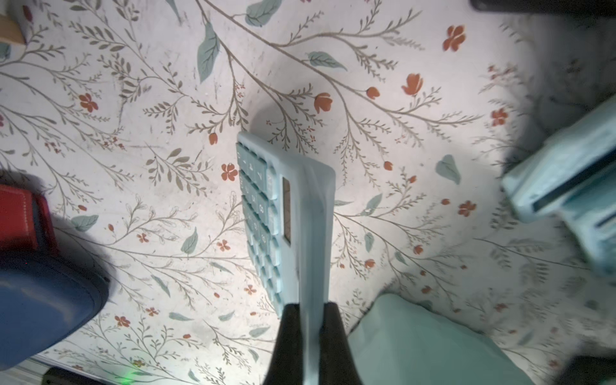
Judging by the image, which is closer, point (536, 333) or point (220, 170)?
point (220, 170)

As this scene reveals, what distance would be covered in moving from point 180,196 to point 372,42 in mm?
214

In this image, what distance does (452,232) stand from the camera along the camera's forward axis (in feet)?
0.732

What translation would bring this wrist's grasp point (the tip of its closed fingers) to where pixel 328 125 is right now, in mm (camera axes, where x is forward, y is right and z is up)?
(93, 18, 105)

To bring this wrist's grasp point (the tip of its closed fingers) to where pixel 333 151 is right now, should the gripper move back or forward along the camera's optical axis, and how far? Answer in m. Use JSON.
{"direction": "forward", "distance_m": 0.101}

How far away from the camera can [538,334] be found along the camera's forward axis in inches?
10.69

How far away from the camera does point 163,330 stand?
282 millimetres

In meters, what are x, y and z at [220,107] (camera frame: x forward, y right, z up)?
(0.185, -0.074, 0.068)

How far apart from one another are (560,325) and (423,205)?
0.248m

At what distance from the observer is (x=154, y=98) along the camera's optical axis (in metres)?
0.183

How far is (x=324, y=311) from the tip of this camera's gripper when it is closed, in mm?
11

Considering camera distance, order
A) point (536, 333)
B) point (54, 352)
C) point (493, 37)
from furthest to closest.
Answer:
point (54, 352), point (536, 333), point (493, 37)

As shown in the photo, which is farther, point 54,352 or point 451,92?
point 54,352

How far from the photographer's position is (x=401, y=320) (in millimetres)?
215

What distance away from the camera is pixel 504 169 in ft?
0.651

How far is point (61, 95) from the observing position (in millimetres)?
183

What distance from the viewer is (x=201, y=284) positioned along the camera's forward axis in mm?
254

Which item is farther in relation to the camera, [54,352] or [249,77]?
[54,352]

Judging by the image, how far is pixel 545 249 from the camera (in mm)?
229

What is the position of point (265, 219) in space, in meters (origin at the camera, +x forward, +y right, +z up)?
(0.132, -0.026, -0.015)

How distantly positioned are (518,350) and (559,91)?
30.0 cm

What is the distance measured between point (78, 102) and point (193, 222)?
134 millimetres

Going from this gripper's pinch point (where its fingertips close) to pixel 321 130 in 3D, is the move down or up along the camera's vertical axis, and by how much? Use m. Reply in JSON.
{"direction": "up", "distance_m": 0.101}

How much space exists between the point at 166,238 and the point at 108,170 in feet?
0.262

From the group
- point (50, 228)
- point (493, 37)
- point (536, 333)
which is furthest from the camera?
point (536, 333)

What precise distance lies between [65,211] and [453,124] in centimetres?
38.4

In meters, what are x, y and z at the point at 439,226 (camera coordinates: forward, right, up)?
(0.221, 0.135, -0.032)
